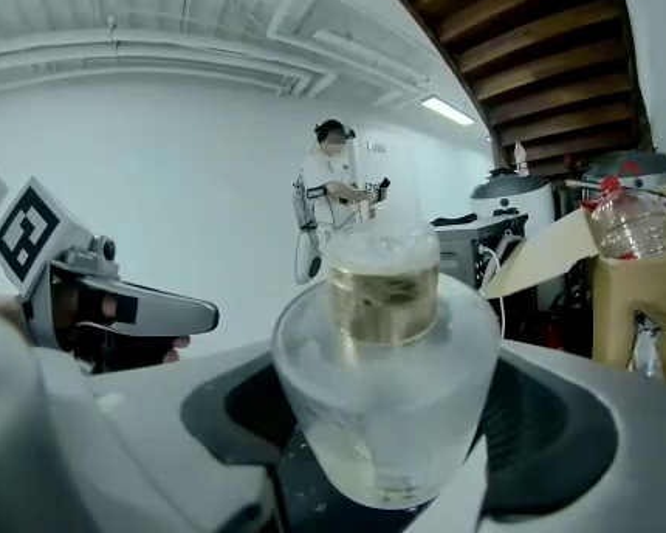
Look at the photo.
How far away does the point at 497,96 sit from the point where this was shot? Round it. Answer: 1.2 m
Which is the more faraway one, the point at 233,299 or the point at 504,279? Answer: the point at 233,299
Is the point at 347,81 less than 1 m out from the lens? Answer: no
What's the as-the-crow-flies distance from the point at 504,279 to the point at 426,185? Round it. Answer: 3.0 m
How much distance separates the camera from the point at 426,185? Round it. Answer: 3.0 m
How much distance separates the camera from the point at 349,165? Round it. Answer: 2.4 m
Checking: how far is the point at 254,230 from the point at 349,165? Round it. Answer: 1.2 m
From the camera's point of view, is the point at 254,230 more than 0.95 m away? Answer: yes
